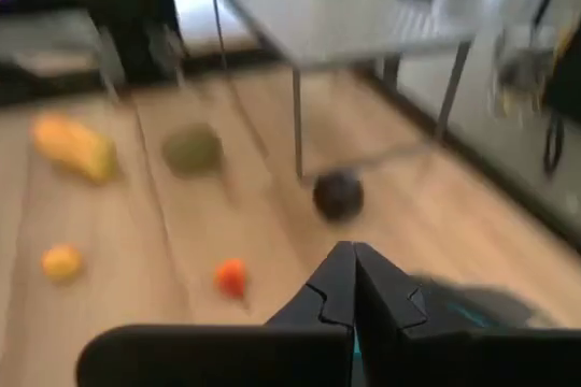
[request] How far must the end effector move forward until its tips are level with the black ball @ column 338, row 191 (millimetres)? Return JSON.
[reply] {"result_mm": 250}
